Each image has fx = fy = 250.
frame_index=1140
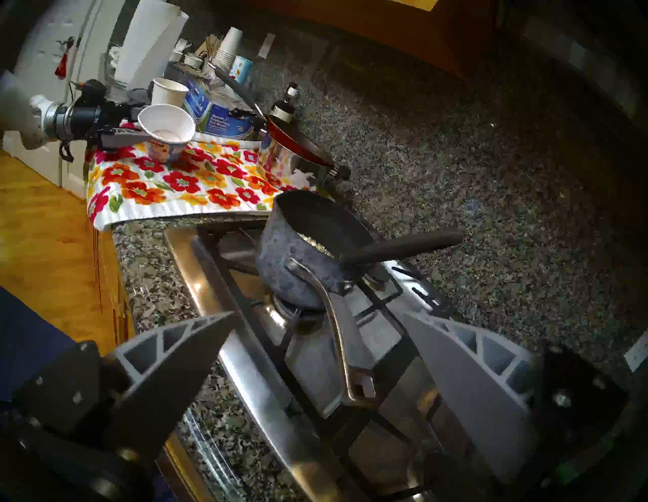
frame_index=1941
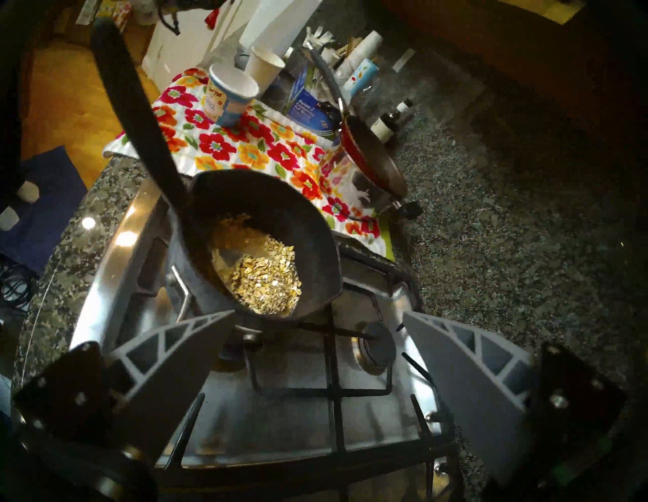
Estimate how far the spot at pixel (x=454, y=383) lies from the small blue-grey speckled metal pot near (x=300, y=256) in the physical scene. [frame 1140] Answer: Looks like 0.208 m.
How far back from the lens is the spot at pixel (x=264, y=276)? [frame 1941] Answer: That's 0.264 m.
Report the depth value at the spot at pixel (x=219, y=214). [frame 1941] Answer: The depth is 0.252 m.
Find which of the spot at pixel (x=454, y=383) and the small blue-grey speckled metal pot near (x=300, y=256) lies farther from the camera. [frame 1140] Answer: That's the small blue-grey speckled metal pot near (x=300, y=256).
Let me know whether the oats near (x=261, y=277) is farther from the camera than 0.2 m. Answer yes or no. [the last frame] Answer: Yes
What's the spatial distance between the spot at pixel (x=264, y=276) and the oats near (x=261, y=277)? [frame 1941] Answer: The distance is about 0.003 m.
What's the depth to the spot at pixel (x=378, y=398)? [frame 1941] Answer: Its depth is about 0.318 m.
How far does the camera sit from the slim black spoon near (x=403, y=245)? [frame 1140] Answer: The camera is 0.197 m from the slim black spoon near (x=403, y=245).
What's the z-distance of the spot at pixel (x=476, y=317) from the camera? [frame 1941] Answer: Around 0.435 m.
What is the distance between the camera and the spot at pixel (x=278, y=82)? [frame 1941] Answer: 0.730 m.
